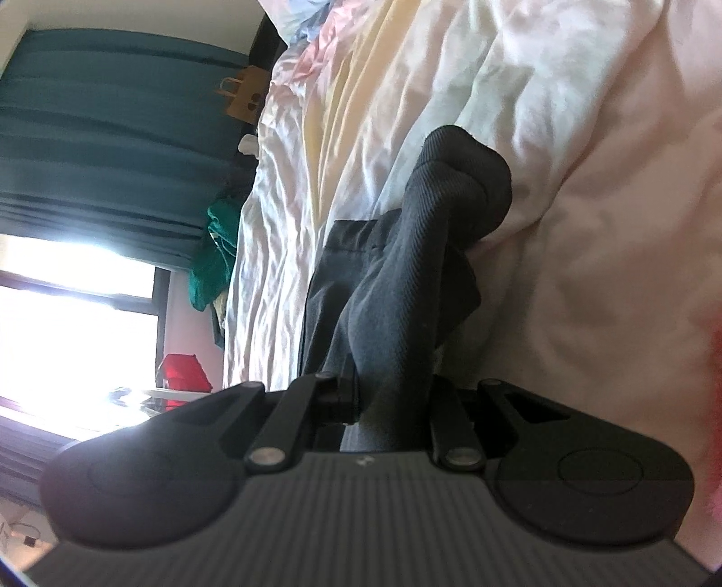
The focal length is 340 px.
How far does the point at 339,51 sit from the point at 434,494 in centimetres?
54.2

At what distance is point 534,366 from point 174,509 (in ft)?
0.446

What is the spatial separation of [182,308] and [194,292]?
0.327 metres

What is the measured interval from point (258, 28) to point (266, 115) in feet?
3.904

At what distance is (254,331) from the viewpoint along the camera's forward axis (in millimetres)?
558

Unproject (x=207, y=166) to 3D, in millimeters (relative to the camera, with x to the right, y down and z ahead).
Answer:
(-861, -640, 1604)

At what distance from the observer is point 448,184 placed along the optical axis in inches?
3.82

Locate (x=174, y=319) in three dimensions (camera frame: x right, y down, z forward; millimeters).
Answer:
(-1134, 200, 1754)

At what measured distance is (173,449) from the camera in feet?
0.172

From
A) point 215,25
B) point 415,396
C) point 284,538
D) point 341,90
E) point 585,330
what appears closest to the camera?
point 284,538

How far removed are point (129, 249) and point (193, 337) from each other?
64.4 centimetres

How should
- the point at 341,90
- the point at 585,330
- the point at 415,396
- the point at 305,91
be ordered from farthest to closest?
the point at 305,91, the point at 341,90, the point at 585,330, the point at 415,396

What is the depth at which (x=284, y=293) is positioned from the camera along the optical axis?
0.453 m

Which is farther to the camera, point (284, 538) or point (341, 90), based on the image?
point (341, 90)

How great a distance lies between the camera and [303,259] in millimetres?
411

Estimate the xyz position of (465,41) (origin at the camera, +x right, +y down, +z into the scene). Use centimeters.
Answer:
(7.0, -17.4, 18.9)

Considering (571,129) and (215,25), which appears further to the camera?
(215,25)

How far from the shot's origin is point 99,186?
4.377 feet

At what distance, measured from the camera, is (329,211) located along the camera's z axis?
35.4 centimetres

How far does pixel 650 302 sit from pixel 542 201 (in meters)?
0.068

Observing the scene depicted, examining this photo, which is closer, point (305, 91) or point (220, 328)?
point (305, 91)

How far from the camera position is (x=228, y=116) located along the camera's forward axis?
1.606m

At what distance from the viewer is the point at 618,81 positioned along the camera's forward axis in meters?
0.097
